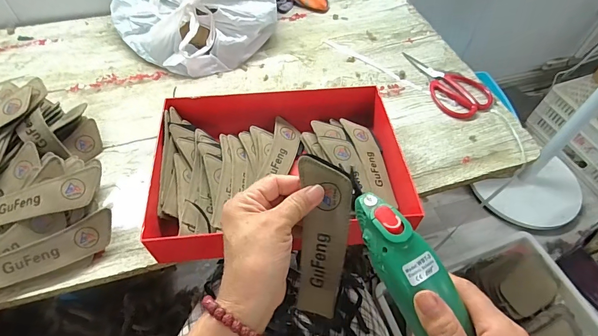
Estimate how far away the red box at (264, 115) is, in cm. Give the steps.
Edges: (141, 227), (423, 209)
True size ≈ 39.5 cm
Apparent size = √((423 - 141)² + (227 - 209)²) = 283 px
Focal length ≈ 350 px
Distance from the camera = focal length × true size / apparent size = 350 × 39.5 / 283 = 48.9 cm
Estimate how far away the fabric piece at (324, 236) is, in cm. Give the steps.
Edges: (325, 160), (324, 316)
True size ≈ 13.7 cm
Apparent size = √((325 - 324)² + (316 - 160)²) = 156 px
Distance from the camera = focal length × true size / apparent size = 350 × 13.7 / 156 = 30.7 cm
